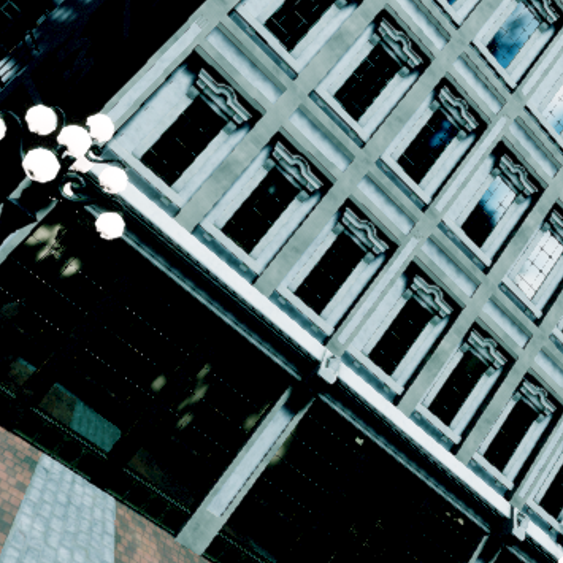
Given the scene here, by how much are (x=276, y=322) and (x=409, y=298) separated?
272 centimetres

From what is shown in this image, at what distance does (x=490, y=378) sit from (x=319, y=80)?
642 centimetres

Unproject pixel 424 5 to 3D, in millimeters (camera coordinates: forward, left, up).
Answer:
(8896, -2563, 4950)

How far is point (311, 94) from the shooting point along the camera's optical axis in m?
8.51

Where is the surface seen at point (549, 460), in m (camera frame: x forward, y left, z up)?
(10.06, -5.34, -3.55)

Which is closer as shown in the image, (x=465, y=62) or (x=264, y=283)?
(x=264, y=283)

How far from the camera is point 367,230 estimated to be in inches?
346

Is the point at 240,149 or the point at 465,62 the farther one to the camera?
the point at 465,62

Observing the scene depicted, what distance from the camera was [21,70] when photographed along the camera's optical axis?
7865 mm

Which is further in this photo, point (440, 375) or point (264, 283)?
point (440, 375)

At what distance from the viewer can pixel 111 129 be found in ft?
15.0

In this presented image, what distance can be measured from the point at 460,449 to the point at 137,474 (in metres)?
5.74

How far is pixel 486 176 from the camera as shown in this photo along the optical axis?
962 centimetres

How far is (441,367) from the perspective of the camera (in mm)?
9230

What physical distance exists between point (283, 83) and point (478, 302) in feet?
17.3

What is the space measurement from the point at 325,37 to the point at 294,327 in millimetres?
4953

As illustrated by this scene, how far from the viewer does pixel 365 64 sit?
8786 mm

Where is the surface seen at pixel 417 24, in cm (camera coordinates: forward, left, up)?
(892, -245, 462)

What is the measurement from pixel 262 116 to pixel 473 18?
4.57 meters

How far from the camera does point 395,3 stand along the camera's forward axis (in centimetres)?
870

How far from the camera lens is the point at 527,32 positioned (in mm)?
9808
